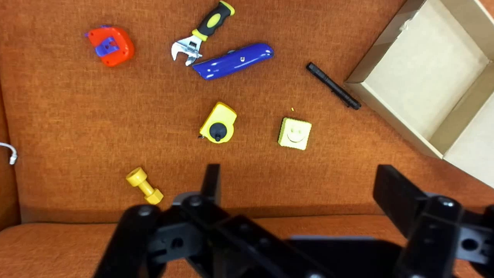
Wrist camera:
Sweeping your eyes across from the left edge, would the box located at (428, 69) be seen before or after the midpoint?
after

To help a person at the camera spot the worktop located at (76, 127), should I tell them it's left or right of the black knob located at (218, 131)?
left

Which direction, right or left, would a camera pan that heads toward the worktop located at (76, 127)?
left

